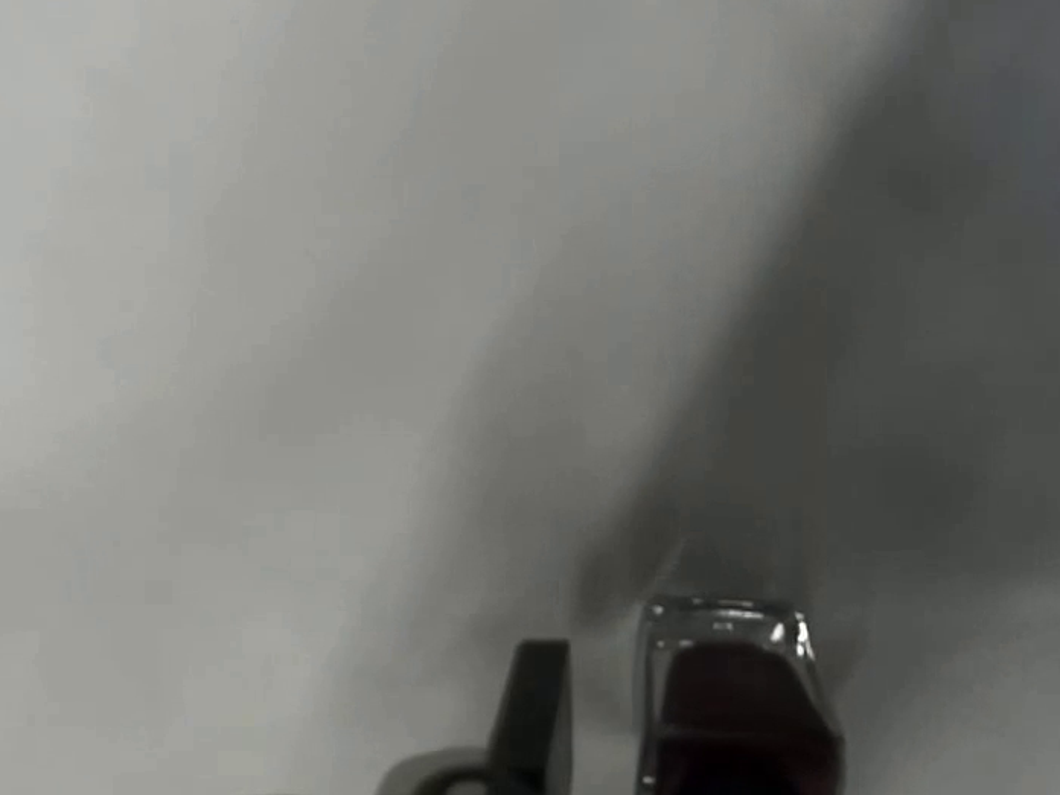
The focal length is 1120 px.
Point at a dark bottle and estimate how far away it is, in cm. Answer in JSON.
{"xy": [747, 702], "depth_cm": 15.2}
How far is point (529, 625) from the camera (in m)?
0.183
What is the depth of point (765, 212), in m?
0.162
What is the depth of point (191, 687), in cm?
18.6
